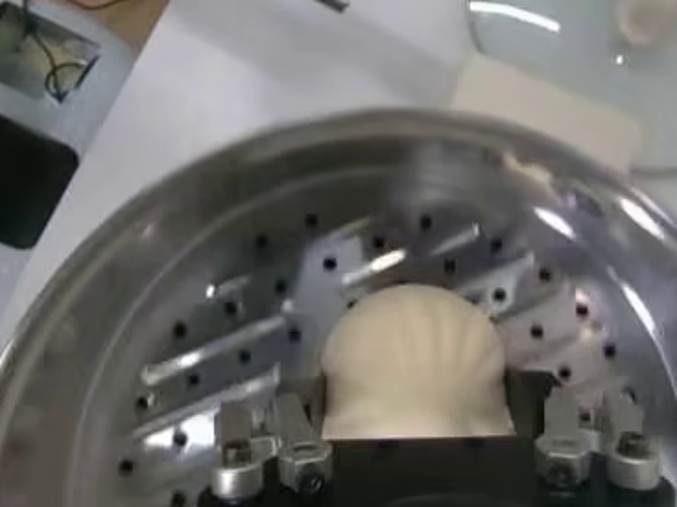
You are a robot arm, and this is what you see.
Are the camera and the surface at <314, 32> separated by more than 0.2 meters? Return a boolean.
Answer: true
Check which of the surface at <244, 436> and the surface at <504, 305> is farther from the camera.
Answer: the surface at <504, 305>
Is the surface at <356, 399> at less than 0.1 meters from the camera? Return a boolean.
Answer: false
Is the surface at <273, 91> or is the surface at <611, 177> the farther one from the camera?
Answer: the surface at <273, 91>
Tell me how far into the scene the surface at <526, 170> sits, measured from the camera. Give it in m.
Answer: 0.246 meters
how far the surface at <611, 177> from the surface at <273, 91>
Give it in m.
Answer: 0.285 meters
